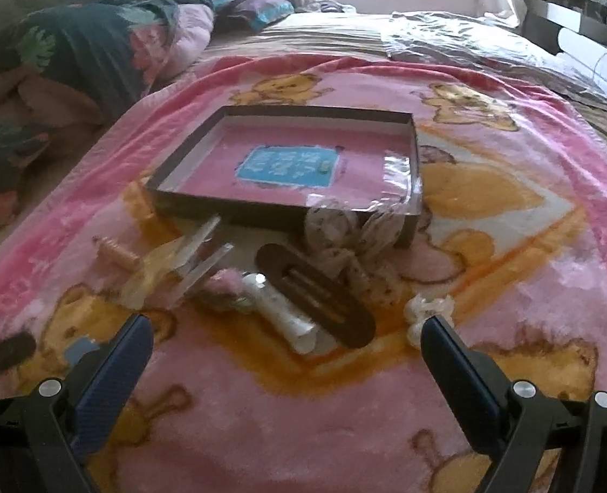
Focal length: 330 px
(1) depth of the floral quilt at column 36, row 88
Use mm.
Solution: Approx. 455 mm.
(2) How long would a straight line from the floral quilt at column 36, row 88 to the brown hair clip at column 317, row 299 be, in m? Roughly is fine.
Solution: Approx. 0.69 m.
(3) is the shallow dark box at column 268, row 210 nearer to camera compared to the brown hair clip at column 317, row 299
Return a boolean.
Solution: False
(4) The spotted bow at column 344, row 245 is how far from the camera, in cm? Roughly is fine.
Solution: Approx. 28 cm.
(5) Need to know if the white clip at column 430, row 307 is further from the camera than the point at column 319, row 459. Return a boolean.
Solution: True
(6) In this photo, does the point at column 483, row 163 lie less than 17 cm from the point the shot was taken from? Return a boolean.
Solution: False
